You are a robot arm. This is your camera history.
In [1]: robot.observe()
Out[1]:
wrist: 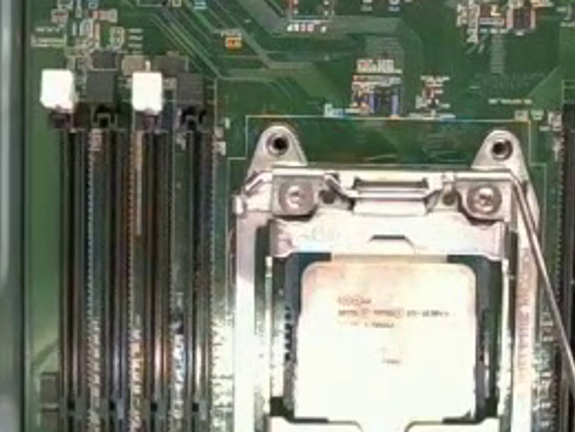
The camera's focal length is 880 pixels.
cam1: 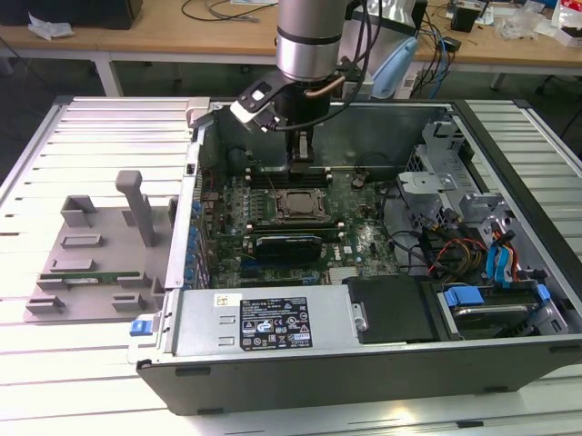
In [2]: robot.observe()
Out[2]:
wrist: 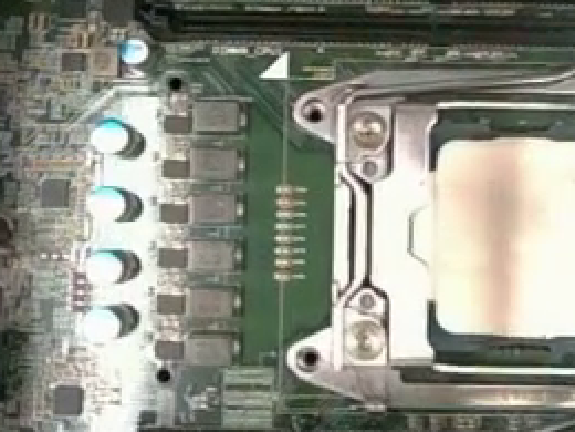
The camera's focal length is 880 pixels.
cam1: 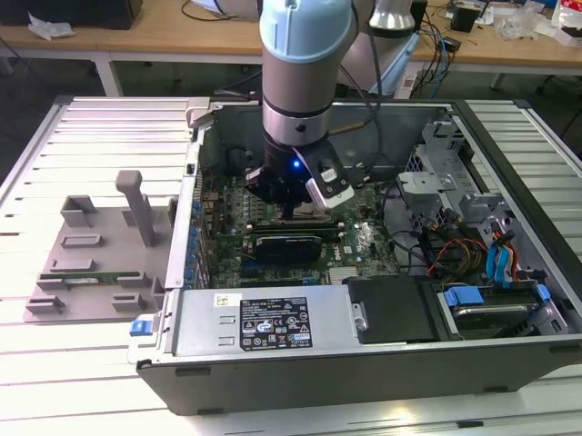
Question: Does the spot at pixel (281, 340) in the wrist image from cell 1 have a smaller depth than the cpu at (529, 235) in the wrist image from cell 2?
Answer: No.

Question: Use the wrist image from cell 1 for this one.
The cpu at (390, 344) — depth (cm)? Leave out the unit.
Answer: 22

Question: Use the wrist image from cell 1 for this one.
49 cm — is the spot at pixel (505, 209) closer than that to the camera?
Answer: Yes.

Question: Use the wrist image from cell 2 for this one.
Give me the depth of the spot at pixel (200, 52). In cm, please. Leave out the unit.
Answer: 21

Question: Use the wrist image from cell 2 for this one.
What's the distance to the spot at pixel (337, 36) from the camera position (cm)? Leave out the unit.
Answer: 20

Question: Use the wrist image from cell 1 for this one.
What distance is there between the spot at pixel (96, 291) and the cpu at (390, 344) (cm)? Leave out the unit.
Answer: 8

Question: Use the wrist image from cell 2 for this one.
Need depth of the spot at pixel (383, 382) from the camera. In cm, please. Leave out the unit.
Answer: 20

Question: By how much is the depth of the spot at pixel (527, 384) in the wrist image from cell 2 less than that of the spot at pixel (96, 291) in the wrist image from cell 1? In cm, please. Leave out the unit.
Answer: 3

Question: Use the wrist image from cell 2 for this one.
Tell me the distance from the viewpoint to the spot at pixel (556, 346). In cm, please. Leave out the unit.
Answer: 19

